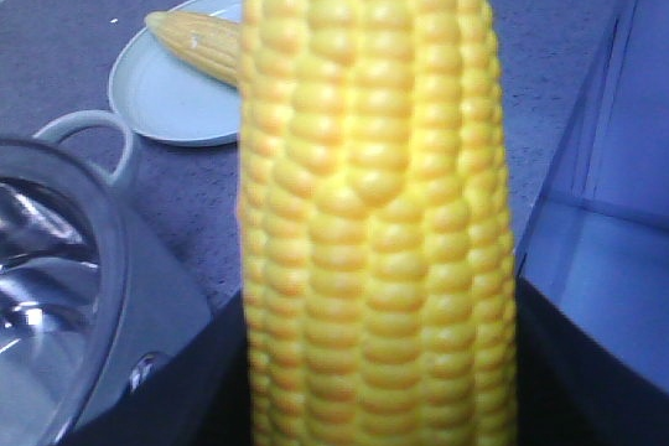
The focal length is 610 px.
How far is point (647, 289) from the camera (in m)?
1.141
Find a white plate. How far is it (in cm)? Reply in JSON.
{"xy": [170, 103], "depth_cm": 52.3}
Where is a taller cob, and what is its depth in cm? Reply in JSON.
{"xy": [377, 242], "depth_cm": 8.6}
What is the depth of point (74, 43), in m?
0.621
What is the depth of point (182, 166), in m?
0.483
